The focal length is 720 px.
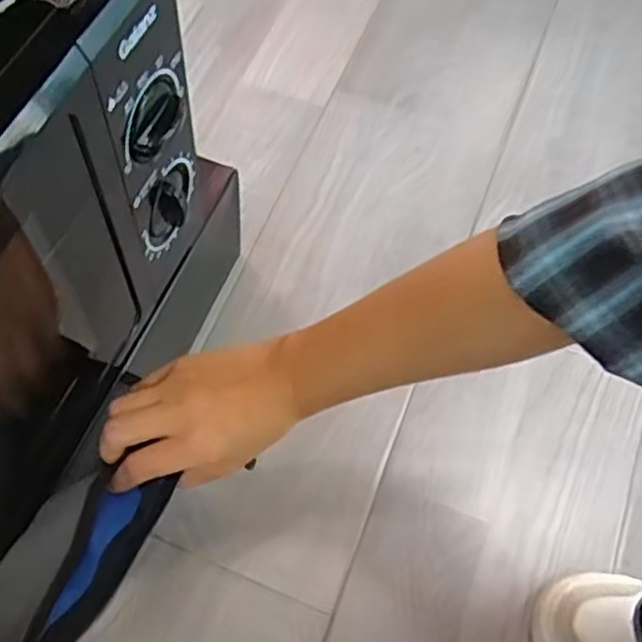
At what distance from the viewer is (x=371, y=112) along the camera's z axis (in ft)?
2.788

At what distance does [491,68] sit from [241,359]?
0.610 m

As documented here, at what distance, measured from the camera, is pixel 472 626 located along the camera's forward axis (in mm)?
582

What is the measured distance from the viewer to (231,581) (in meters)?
0.582

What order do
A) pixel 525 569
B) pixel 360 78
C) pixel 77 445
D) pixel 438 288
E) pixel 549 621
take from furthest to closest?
pixel 360 78 → pixel 525 569 → pixel 549 621 → pixel 77 445 → pixel 438 288

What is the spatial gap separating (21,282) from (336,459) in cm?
30.3

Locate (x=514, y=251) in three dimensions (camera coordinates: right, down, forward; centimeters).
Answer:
(9.1, -3.3, 35.8)

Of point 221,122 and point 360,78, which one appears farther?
point 360,78

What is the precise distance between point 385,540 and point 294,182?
1.303 feet

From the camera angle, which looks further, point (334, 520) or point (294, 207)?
point (294, 207)

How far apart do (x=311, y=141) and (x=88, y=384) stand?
0.439 metres

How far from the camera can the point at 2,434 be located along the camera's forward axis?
1.447 ft

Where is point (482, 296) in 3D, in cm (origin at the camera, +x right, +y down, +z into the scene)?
(8.2, -1.2, 38.3)

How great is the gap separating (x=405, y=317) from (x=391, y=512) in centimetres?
27.2

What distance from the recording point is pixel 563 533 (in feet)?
2.099

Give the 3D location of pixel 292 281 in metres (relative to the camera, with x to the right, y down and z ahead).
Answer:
(-0.030, -0.039, 0.721)

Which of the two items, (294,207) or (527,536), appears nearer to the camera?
(527,536)

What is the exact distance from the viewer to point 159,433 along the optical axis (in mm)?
415

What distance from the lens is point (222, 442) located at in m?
0.421

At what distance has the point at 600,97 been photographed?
0.922 m

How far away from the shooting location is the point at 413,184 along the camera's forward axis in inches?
31.77

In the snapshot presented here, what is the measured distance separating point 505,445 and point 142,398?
37.8 cm

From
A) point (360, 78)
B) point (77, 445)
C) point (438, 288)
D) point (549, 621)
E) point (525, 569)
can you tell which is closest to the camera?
point (438, 288)
